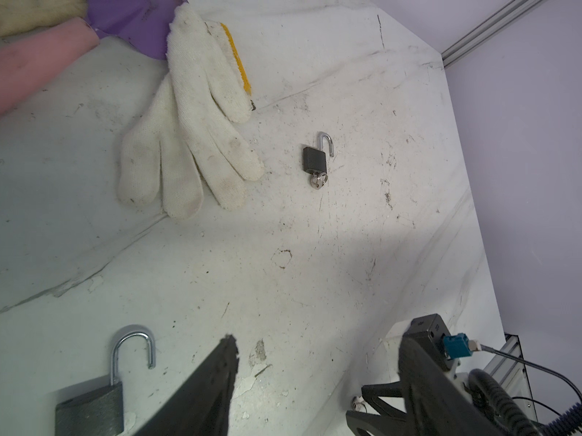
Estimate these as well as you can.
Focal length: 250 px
1. sideways and vertical correction to aim the gripper at the pink roll?
A) left 17.0 centimetres, then down 11.1 centimetres B) left 17.0 centimetres, then up 11.1 centimetres C) right 17.0 centimetres, then down 11.1 centimetres D) right 17.0 centimetres, then up 11.1 centimetres
B
2. Project the fingertip-to-pink roll vector onto the approach axis: how long is it?
A) 14.2 centimetres B) 29.1 centimetres
A
3. What lateral offset do the fingertips have to make up to be aligned with the white work glove at x=183, y=128?
A) right 11.5 centimetres B) left 11.5 centimetres
B
4. Ignoring left-right and up-down, how far ahead of the fingers along the gripper's pointing direction is the white work glove at x=183, y=128?
A) 76.5 centimetres B) 7.3 centimetres C) 15.9 centimetres D) 34.9 centimetres
C
